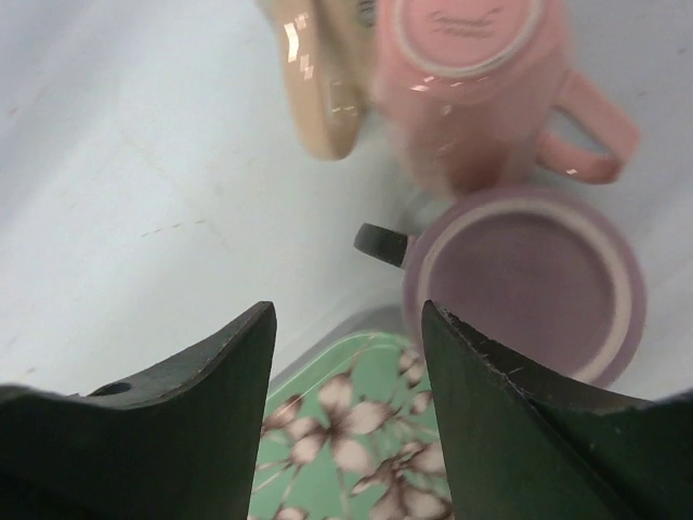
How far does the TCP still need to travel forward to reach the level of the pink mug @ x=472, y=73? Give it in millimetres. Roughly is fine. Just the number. 51
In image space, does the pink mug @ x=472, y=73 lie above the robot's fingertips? yes
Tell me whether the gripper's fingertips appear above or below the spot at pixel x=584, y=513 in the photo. above
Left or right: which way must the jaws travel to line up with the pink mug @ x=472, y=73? right
